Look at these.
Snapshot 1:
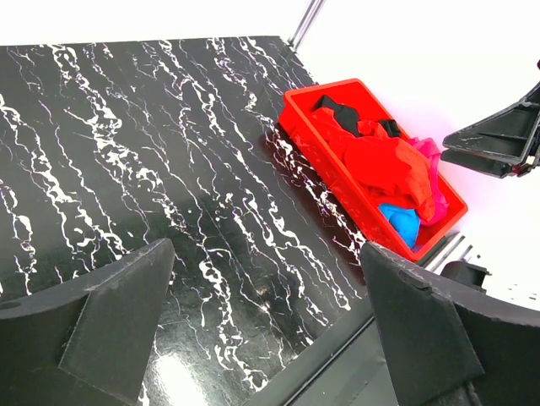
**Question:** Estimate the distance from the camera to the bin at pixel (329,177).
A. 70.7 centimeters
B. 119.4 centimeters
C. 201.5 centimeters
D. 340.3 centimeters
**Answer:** A

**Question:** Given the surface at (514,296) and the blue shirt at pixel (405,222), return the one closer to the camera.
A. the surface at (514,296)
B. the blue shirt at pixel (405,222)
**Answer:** A

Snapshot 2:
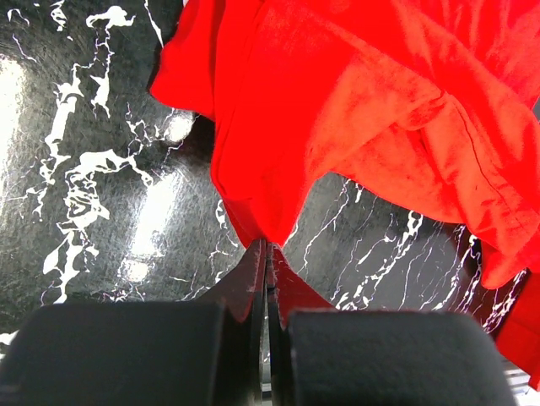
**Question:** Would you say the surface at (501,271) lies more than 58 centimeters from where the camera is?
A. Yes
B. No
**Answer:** B

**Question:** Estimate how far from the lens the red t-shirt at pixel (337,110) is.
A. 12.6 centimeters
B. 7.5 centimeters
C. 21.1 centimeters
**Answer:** C

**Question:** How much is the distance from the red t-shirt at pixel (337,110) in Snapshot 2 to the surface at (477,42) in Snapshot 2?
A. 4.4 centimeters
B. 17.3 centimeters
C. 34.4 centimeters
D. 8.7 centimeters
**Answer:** B

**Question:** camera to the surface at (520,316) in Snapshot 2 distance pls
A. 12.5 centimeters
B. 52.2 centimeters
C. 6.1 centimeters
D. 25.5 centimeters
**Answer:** B

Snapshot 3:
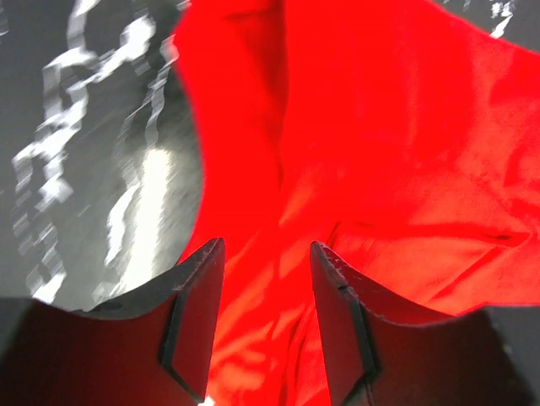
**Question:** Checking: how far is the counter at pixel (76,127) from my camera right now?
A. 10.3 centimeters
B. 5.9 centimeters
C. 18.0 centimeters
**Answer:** C

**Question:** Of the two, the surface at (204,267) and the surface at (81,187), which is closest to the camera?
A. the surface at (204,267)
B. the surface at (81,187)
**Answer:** A

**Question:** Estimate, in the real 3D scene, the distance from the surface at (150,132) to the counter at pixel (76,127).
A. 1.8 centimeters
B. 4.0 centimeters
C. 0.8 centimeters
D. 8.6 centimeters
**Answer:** B

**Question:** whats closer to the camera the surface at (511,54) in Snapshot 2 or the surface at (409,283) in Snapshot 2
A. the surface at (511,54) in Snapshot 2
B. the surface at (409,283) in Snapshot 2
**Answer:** A

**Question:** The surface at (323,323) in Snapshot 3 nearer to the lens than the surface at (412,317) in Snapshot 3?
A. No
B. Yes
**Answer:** A

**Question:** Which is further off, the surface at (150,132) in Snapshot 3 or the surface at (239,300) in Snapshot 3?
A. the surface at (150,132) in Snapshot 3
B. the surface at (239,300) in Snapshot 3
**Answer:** B

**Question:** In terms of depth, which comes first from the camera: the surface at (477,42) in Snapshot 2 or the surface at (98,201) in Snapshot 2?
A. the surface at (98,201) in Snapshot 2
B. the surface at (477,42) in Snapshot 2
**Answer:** A

